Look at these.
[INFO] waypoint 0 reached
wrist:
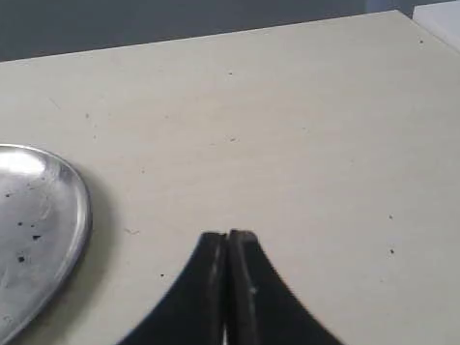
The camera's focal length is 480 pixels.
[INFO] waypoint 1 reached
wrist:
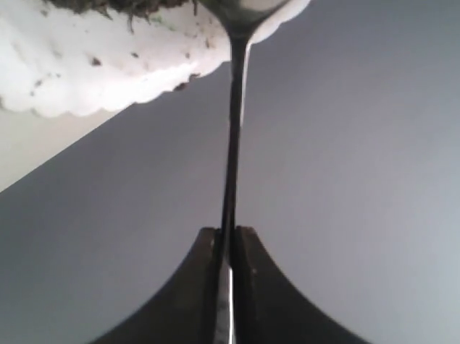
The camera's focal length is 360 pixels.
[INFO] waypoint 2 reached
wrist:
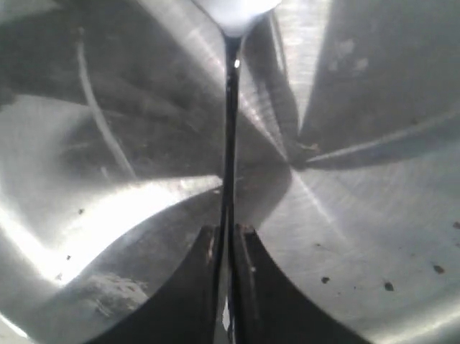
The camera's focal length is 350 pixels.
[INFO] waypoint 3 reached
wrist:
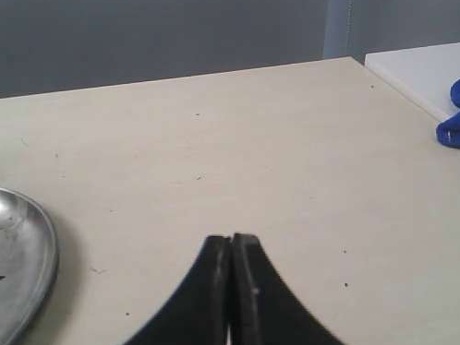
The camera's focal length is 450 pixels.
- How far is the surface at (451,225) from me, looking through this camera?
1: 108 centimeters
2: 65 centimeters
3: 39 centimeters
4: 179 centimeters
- 3
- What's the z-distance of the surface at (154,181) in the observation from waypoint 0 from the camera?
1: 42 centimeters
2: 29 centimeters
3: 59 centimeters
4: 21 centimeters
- 1
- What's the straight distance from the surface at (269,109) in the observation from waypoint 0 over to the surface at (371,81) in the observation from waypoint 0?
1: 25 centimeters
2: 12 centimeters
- 2
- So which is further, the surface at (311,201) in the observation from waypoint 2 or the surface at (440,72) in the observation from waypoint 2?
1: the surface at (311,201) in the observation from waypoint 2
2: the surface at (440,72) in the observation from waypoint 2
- 1
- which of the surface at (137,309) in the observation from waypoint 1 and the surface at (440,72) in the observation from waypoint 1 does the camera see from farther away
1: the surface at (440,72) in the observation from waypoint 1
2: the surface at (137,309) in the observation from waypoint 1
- 2
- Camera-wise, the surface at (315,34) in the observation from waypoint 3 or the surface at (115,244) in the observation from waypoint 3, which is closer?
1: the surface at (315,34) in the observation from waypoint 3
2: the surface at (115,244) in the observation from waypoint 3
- 2
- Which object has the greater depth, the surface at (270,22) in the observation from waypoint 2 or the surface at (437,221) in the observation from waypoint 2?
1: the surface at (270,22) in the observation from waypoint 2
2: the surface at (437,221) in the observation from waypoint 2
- 2
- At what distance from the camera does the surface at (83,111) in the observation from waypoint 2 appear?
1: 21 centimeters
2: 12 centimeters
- 2
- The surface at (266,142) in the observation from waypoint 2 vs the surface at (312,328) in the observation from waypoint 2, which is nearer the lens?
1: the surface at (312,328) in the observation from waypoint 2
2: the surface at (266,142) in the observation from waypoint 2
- 1
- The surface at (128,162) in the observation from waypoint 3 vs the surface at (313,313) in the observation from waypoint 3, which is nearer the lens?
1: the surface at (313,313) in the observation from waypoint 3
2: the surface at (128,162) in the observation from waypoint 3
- 1
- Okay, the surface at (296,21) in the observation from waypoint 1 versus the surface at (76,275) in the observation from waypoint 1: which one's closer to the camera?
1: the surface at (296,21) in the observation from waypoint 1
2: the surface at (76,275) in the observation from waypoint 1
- 1
